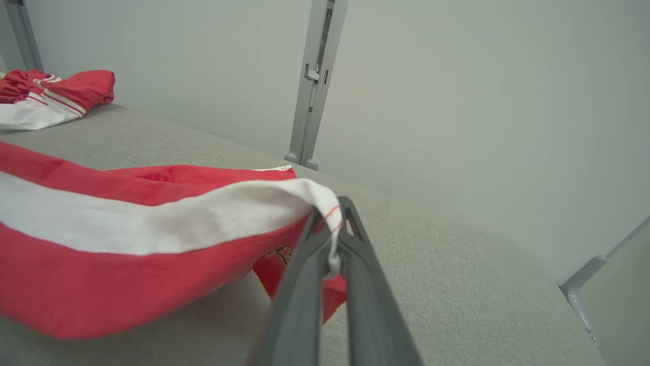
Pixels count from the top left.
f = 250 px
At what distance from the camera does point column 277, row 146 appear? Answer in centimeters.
80 centimeters

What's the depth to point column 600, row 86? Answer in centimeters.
55 centimeters

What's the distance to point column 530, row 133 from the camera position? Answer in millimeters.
626 millimeters

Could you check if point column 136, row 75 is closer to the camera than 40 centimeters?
No

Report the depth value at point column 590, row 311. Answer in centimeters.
76 centimeters

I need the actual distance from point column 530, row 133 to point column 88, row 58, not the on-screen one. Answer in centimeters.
135 centimeters

